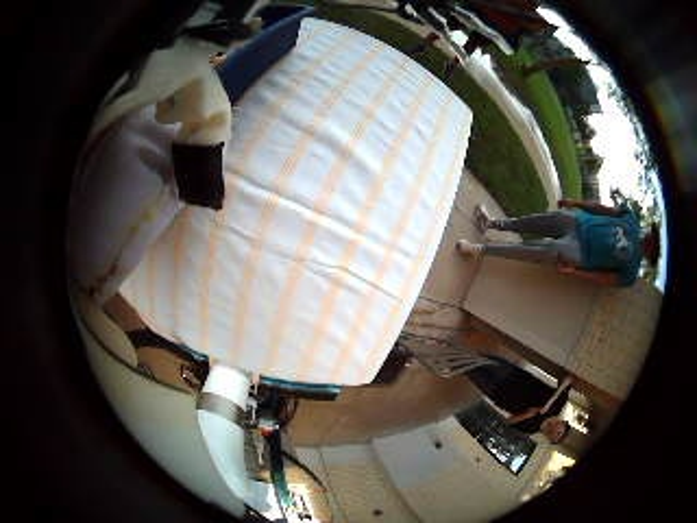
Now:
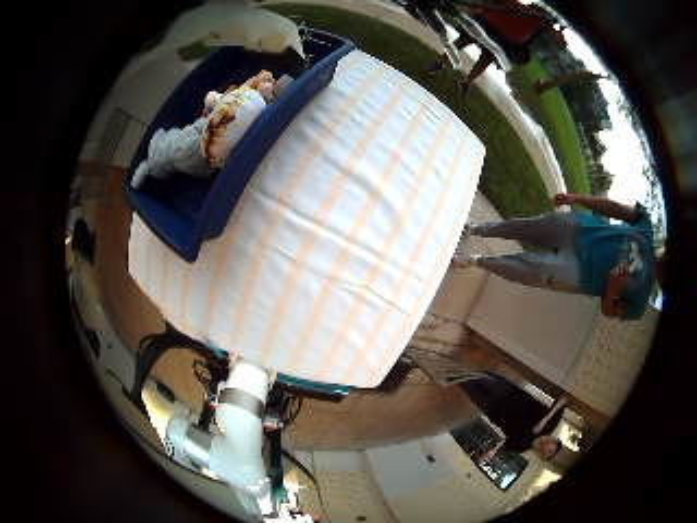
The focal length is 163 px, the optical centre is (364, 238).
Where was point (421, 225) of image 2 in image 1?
[404, 191]
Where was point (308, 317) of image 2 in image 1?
[276, 308]
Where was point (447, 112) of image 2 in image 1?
[427, 74]
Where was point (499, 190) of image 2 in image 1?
[489, 169]
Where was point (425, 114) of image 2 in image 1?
[402, 74]
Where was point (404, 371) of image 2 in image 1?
[400, 361]
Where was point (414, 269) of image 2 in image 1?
[400, 243]
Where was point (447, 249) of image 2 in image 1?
[438, 219]
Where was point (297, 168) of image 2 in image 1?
[253, 134]
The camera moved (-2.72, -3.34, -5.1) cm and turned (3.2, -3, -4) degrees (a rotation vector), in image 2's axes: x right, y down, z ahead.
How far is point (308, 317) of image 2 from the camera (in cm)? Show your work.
Match in image 1: (276, 308)
Lens distortion: too large to triangulate
Depth: about 26.8 cm
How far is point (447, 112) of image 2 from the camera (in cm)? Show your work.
Match in image 1: (427, 74)
Lens distortion: too large to triangulate
Depth: about 31.2 cm
